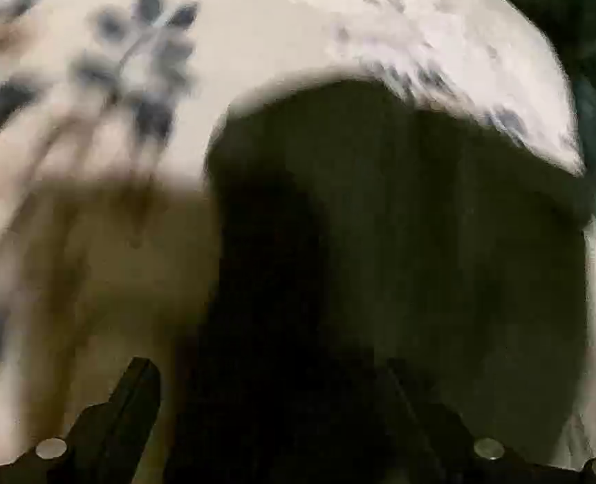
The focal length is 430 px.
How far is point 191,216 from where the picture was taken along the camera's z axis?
16.7 centimetres

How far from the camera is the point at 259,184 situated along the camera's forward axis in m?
0.184

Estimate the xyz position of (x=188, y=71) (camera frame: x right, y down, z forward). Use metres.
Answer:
(-0.050, -0.079, 0.180)

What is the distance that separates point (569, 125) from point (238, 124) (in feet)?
1.304

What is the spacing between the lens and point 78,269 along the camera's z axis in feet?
0.456

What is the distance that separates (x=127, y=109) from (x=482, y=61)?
0.306 metres

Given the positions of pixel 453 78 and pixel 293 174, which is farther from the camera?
pixel 453 78

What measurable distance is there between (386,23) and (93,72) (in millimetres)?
206

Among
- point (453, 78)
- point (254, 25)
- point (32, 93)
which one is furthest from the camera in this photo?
point (453, 78)

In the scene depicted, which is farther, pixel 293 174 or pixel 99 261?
pixel 293 174

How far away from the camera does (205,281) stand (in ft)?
0.538

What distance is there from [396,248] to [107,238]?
133 mm

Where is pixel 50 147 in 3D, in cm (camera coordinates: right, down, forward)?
(-9.5, -3.7, 14.1)

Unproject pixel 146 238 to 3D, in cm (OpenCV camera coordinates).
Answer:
(-5.8, -0.2, 15.6)

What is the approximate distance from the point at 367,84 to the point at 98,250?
0.578ft

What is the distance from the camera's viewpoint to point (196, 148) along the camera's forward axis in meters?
0.174

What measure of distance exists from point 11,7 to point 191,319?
167 mm

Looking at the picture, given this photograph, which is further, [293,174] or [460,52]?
[460,52]

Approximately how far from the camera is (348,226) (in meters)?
0.197

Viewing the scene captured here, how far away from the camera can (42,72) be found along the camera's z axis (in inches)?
5.66

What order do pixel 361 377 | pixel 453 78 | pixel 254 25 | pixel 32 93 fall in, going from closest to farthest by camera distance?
pixel 32 93 → pixel 361 377 → pixel 254 25 → pixel 453 78

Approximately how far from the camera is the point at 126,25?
168mm

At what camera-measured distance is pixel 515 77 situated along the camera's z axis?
0.350 metres
